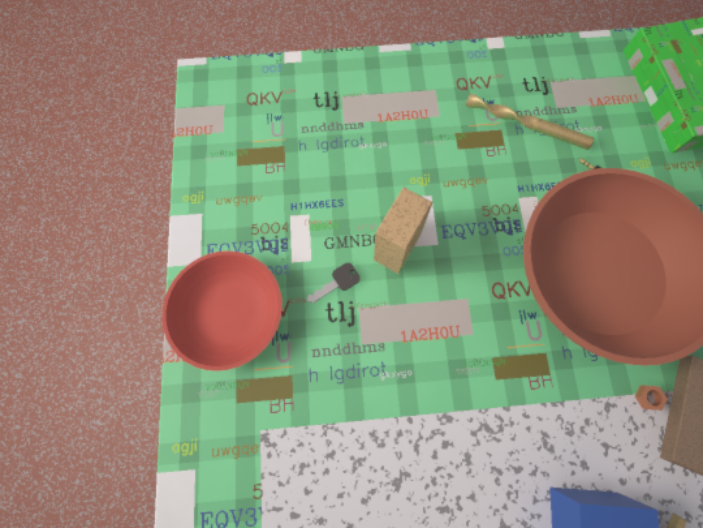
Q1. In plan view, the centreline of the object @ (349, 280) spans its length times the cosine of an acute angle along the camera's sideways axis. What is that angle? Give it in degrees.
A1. 33

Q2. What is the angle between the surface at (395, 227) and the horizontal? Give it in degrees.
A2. 0

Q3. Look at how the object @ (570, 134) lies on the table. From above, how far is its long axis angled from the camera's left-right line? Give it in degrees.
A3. 24

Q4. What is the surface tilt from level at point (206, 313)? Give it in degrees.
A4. 1

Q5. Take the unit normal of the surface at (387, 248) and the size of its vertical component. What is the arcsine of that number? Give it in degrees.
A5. 0

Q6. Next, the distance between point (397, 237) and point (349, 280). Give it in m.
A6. 0.08

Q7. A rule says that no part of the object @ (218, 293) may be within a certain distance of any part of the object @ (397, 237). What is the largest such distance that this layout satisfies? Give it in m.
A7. 0.07

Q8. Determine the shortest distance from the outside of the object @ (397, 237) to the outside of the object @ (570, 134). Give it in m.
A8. 0.12

